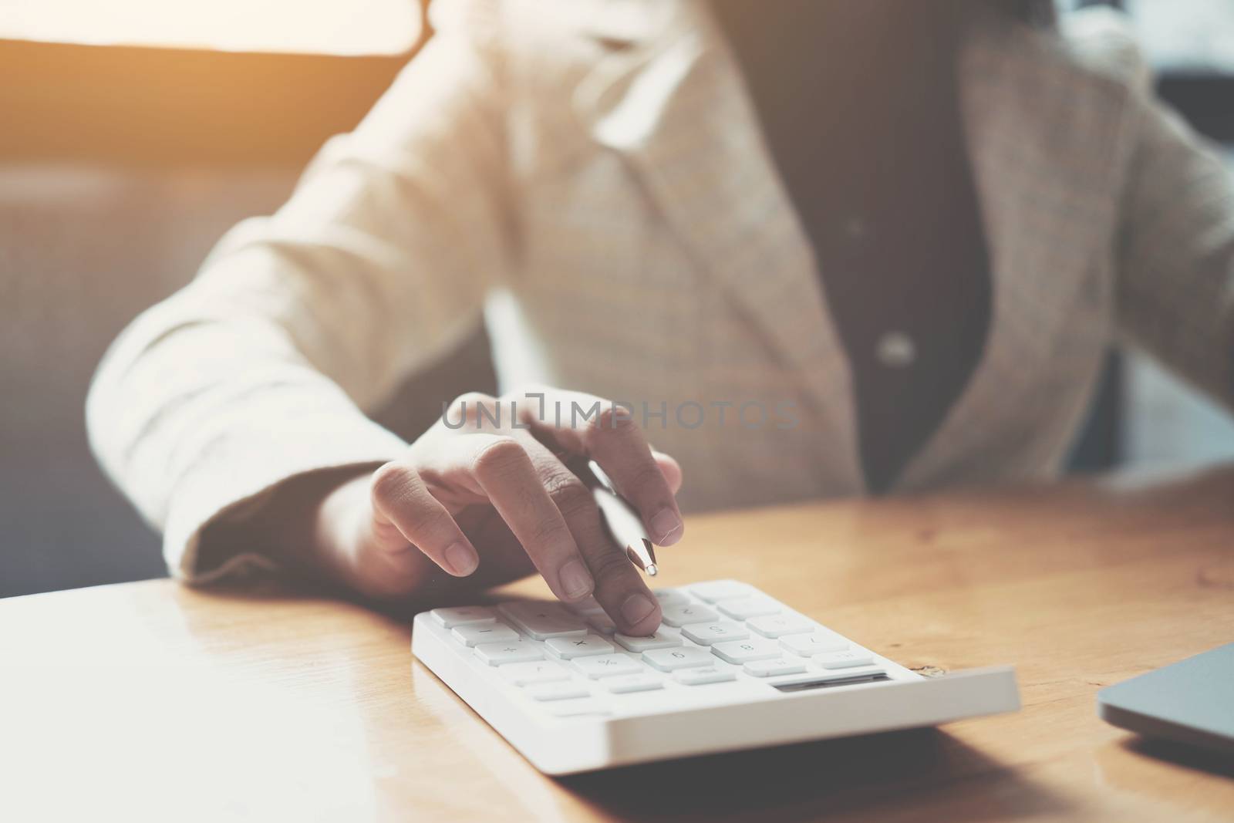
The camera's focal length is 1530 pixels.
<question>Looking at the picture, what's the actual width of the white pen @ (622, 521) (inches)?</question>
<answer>0.4 in.</answer>
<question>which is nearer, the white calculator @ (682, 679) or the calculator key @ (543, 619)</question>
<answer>The white calculator.</answer>
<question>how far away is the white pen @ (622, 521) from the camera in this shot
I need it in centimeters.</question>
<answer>48.9 cm.</answer>
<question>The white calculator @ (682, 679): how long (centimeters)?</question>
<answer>16.5 cm.</answer>
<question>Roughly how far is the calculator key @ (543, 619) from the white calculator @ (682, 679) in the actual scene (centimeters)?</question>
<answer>8.1 cm.</answer>
